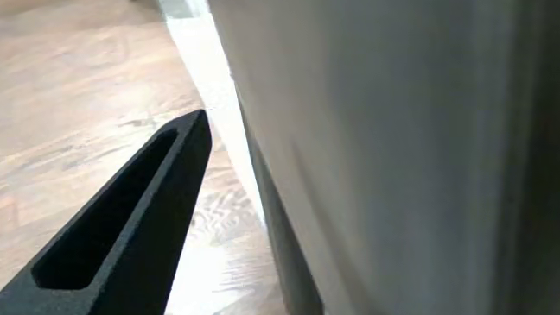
Q1. What's the distance from my viewpoint to the spot at pixel (59, 123)? Use millimetres.
A1. about 1407 millimetres

Q2. The spot at pixel (214, 251) is how far from the camera? Use millimetres.
A2. about 999 millimetres

Q3. Along the camera's depth axis, how much farther is the spot at pixel (50, 136) than the spot at pixel (241, 198)? Use millimetres.
A3. about 296 millimetres

Q4. Give the depth of the spot at pixel (245, 199) relative to the camera. Use millimetres.
A4. about 1075 millimetres

Q5. Say the depth of the spot at pixel (230, 283). Use millimetres.
A5. about 946 millimetres

